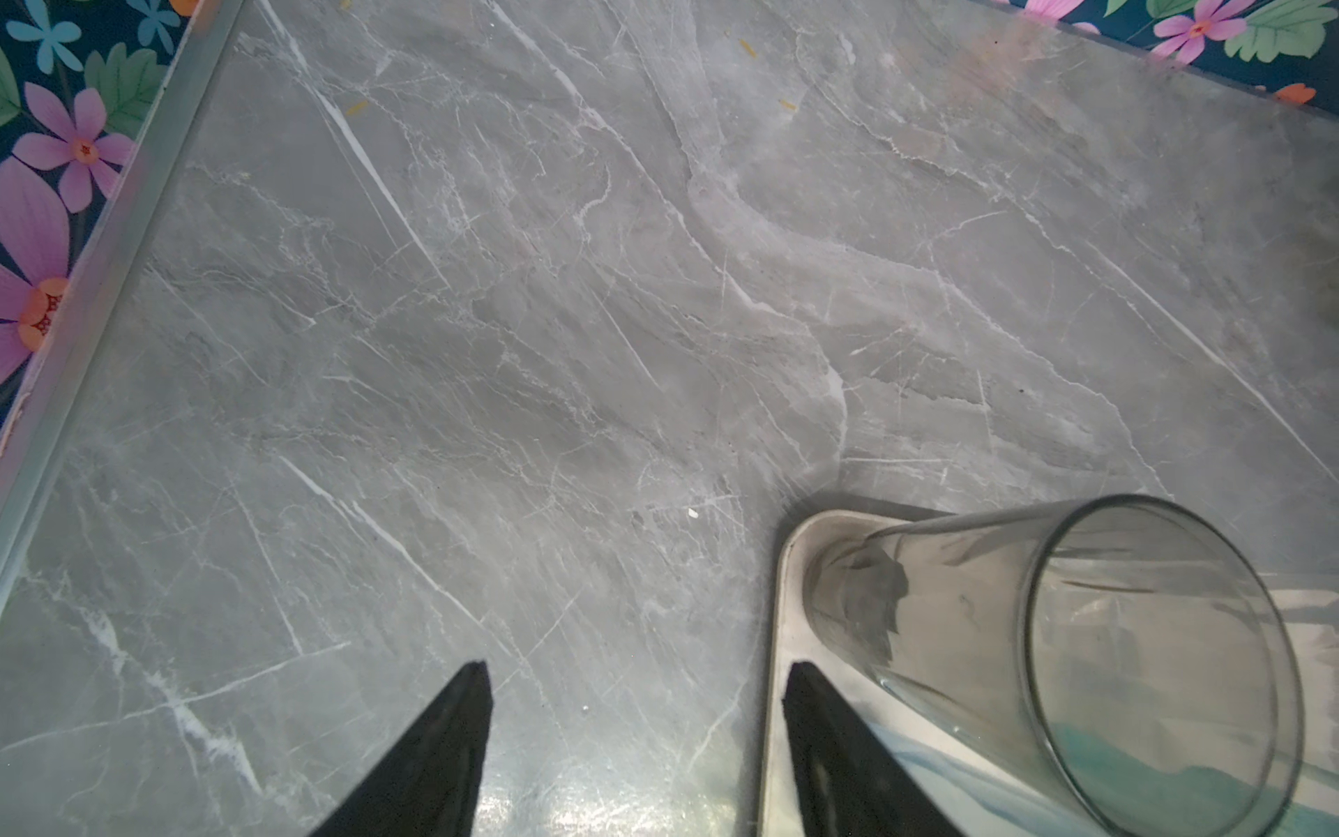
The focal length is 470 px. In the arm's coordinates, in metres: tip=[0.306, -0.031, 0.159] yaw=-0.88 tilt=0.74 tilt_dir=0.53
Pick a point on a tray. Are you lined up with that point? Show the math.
Tray: at (787, 552)
Where the gripper would land, going straight down: (595, 611)
Gap right in the picture ~ 0.100 m
Gap up in the picture ~ 0.027 m
Picture right, in the arm's axes = (cos(yaw), sin(yaw)) = (cos(-0.88), sin(-0.88)) = (0.637, -0.771)
Picture up, in the arm's axes = (-sin(yaw), cos(yaw)) = (0.771, 0.637)
Move = gap right * picture right + gap up * picture up = 0.100 * (0.637, -0.771) + 0.027 * (0.771, 0.637) = (0.085, -0.060) m
Goal = tip + move = (0.306, -0.031) + (0.085, -0.060) = (0.391, -0.091) m
Distance to move = sqrt(0.085**2 + (-0.060)**2) = 0.104 m
Lined up (within 0.02 m)? 0.104 >= 0.02, so no
